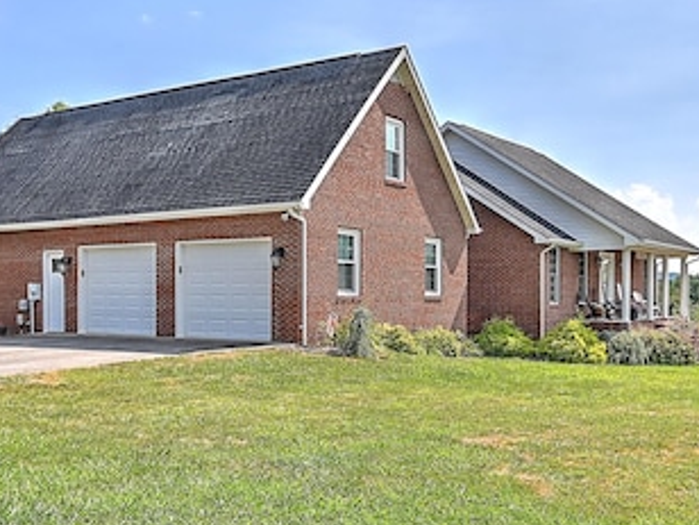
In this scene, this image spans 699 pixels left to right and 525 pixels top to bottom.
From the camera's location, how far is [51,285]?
1963cm

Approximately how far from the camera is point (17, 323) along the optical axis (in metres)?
19.9

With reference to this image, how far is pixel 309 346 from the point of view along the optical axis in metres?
15.8

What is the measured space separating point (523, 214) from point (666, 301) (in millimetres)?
8815

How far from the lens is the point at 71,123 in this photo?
2359 centimetres

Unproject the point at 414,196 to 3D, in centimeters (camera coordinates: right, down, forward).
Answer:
(165, -167, 1972)

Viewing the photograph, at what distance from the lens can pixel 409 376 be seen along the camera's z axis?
40.2ft

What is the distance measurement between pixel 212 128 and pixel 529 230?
30.6 feet

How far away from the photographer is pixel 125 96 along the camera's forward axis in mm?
23298

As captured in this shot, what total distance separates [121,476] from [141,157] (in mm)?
15516

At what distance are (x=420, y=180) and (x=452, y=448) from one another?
14.0 meters

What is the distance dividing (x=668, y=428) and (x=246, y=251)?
34.9 ft

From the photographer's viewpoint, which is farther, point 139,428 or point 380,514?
point 139,428

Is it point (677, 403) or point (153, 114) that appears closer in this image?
point (677, 403)

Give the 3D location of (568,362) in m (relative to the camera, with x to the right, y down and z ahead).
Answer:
(5.06, 2.32, 17.66)

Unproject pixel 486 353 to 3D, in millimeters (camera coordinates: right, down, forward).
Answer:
(3474, 2313, 19322)

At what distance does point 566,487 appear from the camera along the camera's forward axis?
535cm

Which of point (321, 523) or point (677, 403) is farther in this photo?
point (677, 403)

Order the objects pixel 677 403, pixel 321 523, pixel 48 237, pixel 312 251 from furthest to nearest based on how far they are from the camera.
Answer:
pixel 48 237 > pixel 312 251 > pixel 677 403 > pixel 321 523

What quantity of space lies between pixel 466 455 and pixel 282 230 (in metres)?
10.3

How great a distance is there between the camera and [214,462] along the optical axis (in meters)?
5.89

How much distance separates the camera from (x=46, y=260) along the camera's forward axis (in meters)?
19.8

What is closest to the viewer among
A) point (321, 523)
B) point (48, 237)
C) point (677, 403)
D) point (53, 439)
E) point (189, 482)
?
point (321, 523)
